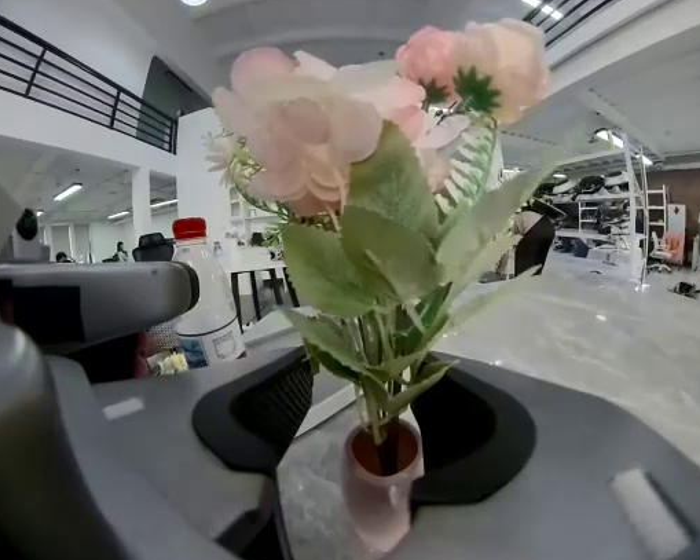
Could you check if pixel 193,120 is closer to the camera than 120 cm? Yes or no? no
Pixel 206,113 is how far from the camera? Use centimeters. 284.8
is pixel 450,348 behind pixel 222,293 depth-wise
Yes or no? yes
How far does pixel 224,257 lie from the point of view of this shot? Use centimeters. 145.9
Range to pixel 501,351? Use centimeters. 29.5
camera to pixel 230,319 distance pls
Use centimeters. 20.2
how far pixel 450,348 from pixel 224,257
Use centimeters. 161.5
